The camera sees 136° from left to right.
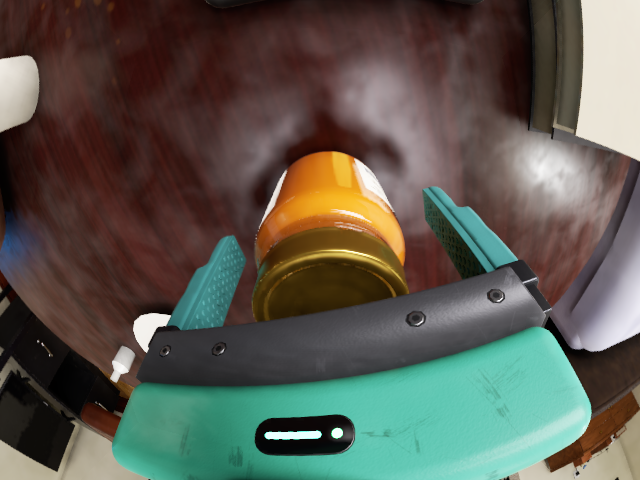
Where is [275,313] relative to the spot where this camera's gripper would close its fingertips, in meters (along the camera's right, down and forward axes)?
(-0.021, 0.035, -0.055)

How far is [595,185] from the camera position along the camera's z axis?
0.166 metres

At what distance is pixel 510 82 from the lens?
0.436 feet

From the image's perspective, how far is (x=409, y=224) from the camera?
196 millimetres

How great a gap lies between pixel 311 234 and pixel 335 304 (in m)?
0.026

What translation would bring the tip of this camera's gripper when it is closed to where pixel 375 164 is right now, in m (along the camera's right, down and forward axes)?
(0.032, -0.043, 0.020)

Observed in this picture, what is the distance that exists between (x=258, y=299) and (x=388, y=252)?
0.159ft

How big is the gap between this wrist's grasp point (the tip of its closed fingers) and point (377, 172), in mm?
55

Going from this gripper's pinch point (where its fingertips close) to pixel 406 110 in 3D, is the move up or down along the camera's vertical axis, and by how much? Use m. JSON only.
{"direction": "up", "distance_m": 0.075}

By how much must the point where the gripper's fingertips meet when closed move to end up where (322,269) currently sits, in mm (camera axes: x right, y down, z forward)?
(-4, 17, -67)

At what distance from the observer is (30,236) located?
0.678 ft

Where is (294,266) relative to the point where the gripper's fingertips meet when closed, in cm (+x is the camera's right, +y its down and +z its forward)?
(-1.3, 1.6, -6.9)

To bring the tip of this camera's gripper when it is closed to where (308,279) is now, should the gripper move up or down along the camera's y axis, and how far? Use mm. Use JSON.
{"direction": "down", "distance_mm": 21}

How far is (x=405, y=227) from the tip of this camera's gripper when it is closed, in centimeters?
7.5

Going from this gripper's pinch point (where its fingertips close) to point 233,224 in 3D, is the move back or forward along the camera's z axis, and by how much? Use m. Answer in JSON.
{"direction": "forward", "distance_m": 0.045}

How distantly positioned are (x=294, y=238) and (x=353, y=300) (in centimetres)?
3.0

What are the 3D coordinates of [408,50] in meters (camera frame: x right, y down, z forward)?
(0.054, -0.116, 0.131)

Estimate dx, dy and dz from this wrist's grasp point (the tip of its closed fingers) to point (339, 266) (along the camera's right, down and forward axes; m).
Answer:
(0.001, 0.016, -0.068)

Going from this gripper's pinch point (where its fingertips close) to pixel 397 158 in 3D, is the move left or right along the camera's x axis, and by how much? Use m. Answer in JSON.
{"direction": "right", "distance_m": 0.047}

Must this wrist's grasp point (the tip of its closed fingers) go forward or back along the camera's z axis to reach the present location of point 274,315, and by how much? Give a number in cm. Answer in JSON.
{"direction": "back", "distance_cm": 5.5}
